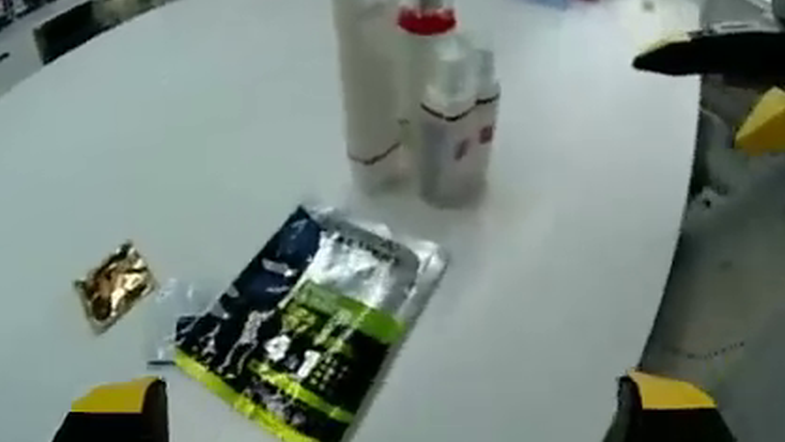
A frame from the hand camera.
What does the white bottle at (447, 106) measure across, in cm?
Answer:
Maybe 3.5cm.
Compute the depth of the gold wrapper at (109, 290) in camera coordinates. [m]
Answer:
Maybe 0.248m.
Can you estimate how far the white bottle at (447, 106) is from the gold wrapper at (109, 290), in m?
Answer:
I get 0.278m.
